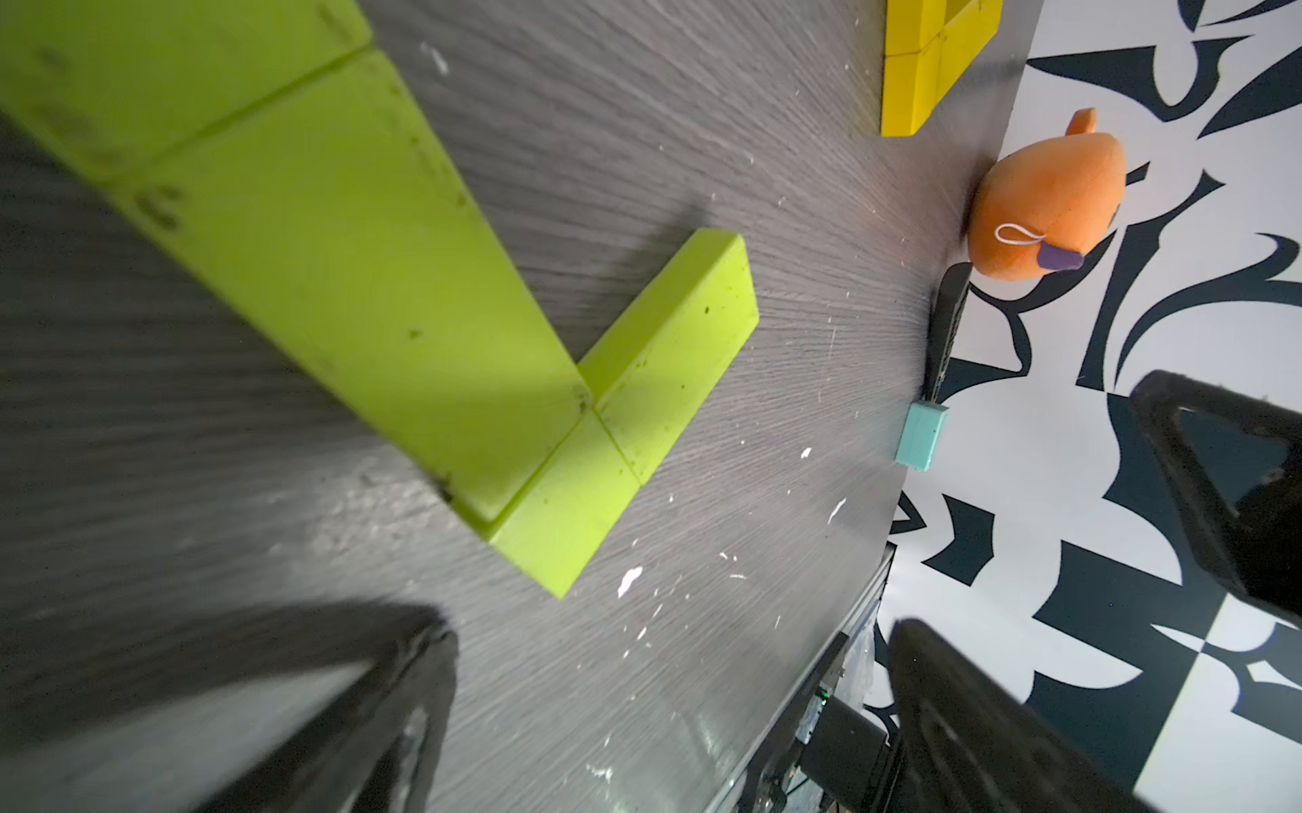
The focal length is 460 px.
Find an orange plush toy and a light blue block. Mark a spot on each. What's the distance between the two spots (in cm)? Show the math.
Orange plush toy: pixel (1051, 193), depth ≈ 36.1 cm
Light blue block: pixel (924, 421), depth ≈ 45.8 cm
Difference in the image plane ≈ 18.2 cm
Depth difference = 45.8 − 36.1 = 9.7 cm
Straight-line distance = √(difference in the image plane² + depth difference²) = √(18.2² + 9.7²) = 20.6 cm
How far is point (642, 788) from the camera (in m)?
0.195
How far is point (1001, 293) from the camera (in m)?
0.536
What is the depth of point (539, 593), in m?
0.114
